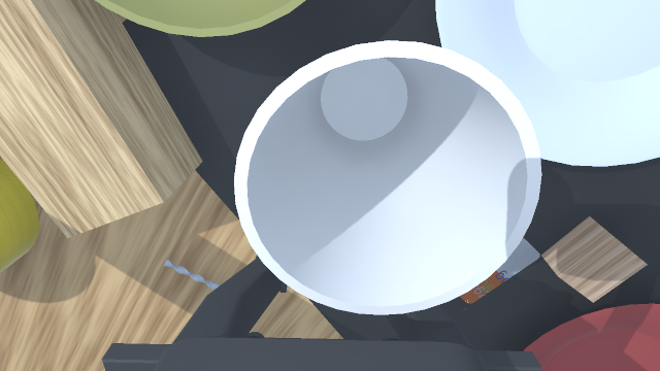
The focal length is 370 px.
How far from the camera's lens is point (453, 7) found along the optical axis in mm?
152

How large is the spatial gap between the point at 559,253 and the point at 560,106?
0.288 ft

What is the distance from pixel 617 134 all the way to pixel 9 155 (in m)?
0.27

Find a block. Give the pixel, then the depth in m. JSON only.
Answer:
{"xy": [85, 114], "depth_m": 0.146}

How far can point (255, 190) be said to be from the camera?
9.2 cm

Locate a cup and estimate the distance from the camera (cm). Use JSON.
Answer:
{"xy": [388, 177], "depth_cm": 15.5}

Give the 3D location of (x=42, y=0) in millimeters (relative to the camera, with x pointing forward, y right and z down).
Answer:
(134, -104, -67)

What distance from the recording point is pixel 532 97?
173mm

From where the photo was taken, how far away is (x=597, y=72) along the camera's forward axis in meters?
0.17

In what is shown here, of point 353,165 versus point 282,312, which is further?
point 282,312

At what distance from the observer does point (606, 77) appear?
0.17 metres

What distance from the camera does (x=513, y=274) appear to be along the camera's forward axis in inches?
9.00

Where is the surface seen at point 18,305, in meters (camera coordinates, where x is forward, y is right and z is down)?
(0.260, -0.219, 0.084)

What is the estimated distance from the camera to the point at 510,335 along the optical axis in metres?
0.25

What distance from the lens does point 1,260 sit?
0.683ft

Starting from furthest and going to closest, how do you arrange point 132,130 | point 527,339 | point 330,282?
point 527,339
point 132,130
point 330,282

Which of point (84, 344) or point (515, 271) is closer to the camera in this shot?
point (515, 271)

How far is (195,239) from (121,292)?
73 mm

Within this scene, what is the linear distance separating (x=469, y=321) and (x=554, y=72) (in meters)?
0.16
